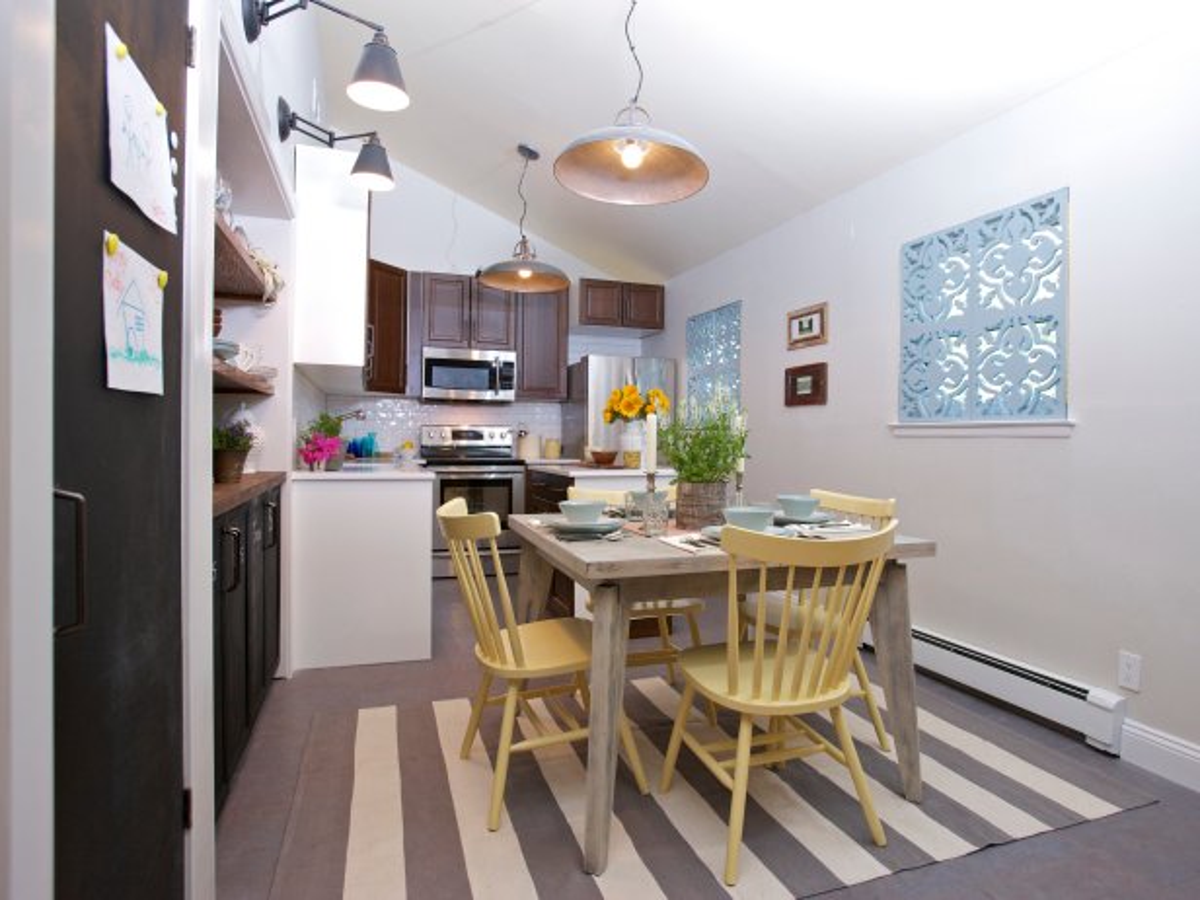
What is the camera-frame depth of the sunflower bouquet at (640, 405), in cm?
248.8
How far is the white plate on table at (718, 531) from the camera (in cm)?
180.5
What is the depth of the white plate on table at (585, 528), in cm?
180.1
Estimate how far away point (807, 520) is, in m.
1.981
